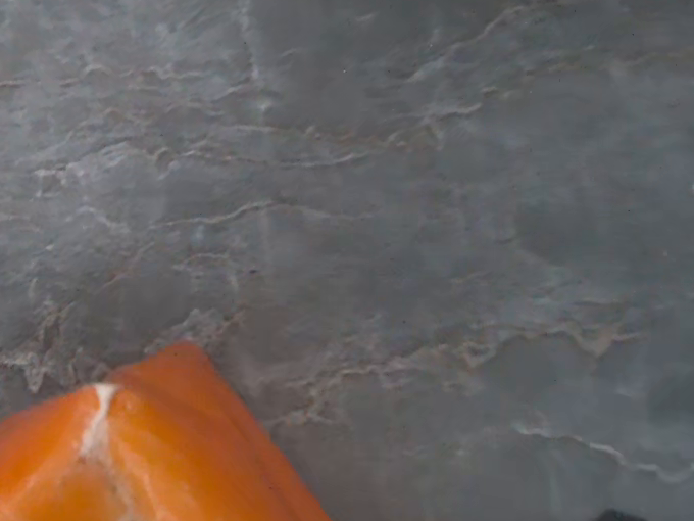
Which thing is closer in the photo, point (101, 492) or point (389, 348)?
point (101, 492)

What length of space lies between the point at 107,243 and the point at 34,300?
2.3cm

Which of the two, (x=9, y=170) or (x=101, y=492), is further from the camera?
(x=9, y=170)

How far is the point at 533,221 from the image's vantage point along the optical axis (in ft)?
0.545

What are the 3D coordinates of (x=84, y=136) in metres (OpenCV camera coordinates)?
(-0.065, -0.029, 0.159)

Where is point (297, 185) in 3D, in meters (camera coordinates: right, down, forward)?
(-0.013, -0.016, 0.163)

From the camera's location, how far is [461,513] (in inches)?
6.43

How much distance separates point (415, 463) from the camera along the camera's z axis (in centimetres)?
16.3

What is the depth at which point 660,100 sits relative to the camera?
0.169 metres

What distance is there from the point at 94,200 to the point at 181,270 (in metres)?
0.027

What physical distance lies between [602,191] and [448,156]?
31 mm

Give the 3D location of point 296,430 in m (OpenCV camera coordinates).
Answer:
(-0.013, 0.036, 0.161)

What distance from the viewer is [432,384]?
6.45 inches

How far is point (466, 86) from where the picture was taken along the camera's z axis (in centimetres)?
16.6

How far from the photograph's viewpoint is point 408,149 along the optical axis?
165mm

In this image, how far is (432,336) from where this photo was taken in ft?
0.538

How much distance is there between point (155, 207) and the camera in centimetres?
16.0

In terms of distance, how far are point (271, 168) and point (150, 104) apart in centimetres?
3.3

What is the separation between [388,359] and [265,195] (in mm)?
44

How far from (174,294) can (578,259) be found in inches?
3.44
